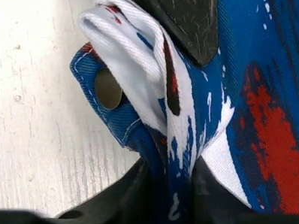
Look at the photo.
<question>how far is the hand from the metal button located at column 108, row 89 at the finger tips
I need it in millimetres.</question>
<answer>49 mm</answer>
